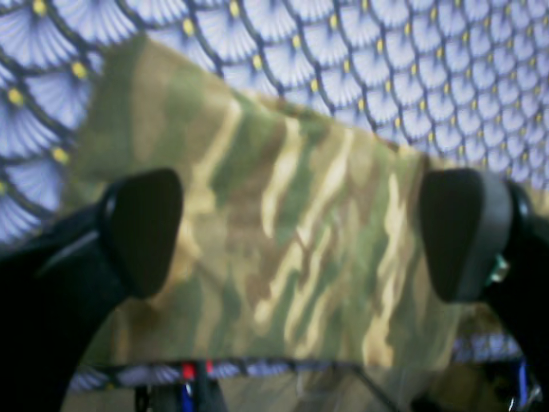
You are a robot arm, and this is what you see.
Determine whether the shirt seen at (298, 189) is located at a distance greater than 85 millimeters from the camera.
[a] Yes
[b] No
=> [a]
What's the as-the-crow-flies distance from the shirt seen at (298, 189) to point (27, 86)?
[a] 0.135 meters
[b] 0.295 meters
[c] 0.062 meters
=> [a]
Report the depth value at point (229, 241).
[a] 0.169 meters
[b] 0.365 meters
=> [a]
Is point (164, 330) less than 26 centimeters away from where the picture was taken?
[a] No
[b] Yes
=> [b]
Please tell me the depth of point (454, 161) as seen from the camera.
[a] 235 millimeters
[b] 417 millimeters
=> [a]
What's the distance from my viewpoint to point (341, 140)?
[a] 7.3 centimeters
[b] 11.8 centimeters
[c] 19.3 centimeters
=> [c]
